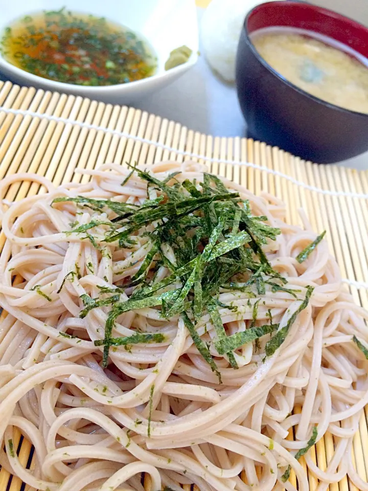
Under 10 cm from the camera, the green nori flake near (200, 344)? No
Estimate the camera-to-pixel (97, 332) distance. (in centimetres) 23.7 cm
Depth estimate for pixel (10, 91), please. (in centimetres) 32.4 cm
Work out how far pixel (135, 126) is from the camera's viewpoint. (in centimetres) 34.2 cm
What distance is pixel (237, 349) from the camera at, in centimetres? 24.3 cm
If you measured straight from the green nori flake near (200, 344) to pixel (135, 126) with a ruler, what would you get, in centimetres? 15.1 cm
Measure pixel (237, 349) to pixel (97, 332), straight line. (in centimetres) 5.4 cm
